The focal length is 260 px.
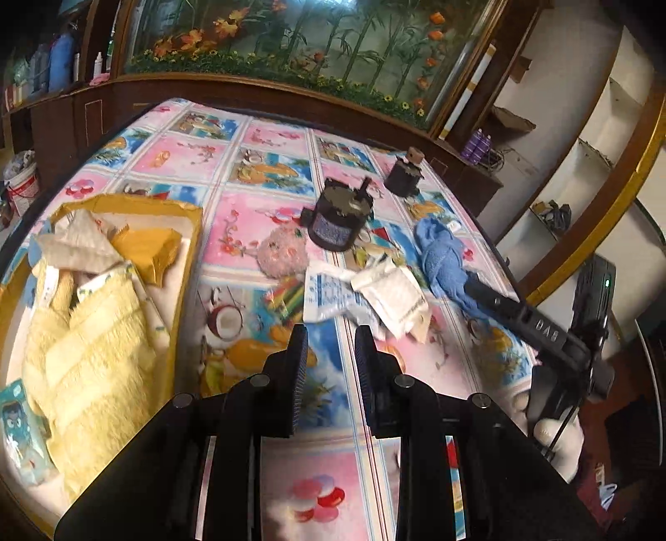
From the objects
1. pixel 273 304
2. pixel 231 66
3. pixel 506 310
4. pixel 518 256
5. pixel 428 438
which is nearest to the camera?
pixel 428 438

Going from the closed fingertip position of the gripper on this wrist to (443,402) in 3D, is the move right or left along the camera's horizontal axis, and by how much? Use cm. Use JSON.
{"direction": "right", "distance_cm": 3.7}

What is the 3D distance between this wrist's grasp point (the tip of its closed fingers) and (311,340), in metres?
0.085

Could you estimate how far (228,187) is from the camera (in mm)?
303

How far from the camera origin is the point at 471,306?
0.305m

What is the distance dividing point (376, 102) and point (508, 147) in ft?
3.232

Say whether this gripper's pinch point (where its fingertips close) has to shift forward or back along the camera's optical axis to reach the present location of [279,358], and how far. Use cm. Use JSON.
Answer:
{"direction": "back", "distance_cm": 3.9}

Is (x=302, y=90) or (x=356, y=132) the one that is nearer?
(x=302, y=90)

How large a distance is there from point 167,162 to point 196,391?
0.320m

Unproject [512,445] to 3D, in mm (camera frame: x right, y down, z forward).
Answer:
(50, 47, 44)

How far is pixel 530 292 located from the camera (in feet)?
3.497

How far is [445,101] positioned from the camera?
3.646ft

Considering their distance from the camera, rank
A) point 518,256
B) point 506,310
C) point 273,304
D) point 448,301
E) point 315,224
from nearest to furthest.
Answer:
point 506,310
point 273,304
point 315,224
point 448,301
point 518,256

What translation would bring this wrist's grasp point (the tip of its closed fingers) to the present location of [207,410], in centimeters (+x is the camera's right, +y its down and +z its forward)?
(-3.8, 0.8, -6.6)

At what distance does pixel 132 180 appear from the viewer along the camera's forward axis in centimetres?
24.8

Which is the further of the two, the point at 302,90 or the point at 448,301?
the point at 302,90

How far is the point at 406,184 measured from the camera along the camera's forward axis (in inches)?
17.39

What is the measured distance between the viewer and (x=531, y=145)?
1.113 m

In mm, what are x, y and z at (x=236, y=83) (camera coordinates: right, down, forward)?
(-425, -858, 874)

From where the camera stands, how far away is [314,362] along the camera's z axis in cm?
19.9

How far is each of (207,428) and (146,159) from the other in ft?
1.265

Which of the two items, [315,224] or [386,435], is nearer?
[386,435]

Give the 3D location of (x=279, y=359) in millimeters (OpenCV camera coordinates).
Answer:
(-19, 33, 91)

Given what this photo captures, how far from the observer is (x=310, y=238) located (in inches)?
11.48

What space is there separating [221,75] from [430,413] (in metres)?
1.343

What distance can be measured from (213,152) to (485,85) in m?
1.631

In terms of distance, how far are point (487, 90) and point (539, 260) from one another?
1052 mm
